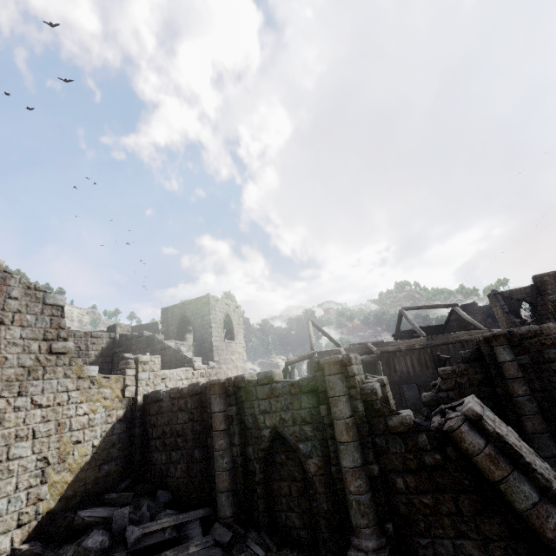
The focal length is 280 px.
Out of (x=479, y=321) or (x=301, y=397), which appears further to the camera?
(x=479, y=321)

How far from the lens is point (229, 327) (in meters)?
29.4

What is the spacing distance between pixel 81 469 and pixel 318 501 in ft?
28.6

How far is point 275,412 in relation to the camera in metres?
9.73

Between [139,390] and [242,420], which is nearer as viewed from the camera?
[242,420]

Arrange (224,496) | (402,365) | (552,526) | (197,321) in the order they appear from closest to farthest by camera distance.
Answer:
(552,526), (224,496), (402,365), (197,321)

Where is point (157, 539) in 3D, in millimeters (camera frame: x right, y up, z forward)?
(-3682, -7989, 8508)

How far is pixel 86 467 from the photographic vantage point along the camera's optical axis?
1047 cm

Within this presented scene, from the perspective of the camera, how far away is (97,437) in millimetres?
11094

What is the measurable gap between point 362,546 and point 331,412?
3113 millimetres

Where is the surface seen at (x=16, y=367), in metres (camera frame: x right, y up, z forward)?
(-8.99, -3.10, 9.57)

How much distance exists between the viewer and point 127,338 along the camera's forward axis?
22000 millimetres

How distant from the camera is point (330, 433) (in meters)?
8.52

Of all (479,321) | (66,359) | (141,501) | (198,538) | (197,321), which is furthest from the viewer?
(479,321)

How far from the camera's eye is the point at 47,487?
934cm

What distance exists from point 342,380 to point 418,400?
2115 centimetres

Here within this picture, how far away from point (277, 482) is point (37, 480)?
7.92 meters

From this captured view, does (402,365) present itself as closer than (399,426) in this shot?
No

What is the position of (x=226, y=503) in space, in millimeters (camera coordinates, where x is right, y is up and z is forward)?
(-1714, -7476, 9219)

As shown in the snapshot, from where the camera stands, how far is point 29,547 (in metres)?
8.35

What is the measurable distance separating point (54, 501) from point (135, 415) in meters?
3.57

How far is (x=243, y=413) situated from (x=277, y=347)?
6619cm

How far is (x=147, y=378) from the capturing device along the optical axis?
13.3 metres
